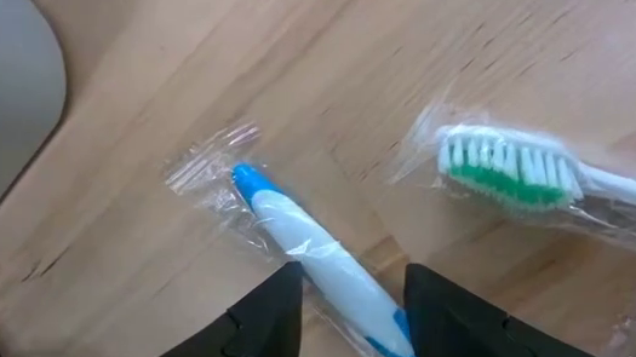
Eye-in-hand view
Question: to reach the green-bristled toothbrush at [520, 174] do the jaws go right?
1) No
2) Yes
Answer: 2) Yes

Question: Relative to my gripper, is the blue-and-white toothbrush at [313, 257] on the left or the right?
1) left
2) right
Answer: 1) left

